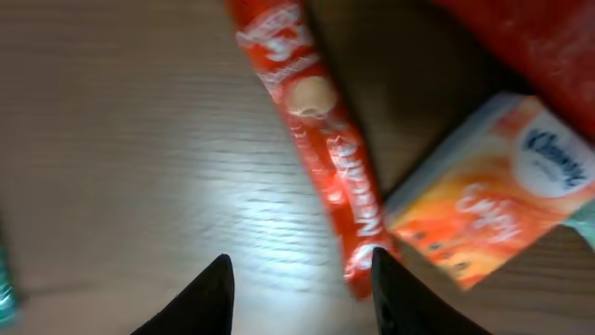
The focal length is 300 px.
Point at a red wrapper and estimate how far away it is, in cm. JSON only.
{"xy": [539, 37], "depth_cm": 10.2}
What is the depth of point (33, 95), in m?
0.155
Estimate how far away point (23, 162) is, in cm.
17.0
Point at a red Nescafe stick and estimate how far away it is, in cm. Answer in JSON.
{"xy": [321, 120], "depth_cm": 13.0}
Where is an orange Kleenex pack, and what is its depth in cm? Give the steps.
Pixel: (493, 213)
Edges: (429, 260), (564, 124)
Apparent span = sqrt((564 - 429)**2 + (260 - 124)**2) = 192 px
Real span ~ 7.2 cm
Depth = focal length * real span / apparent span = 300 * 7.2 / 192 = 11.2 cm
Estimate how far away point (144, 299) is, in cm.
19.6
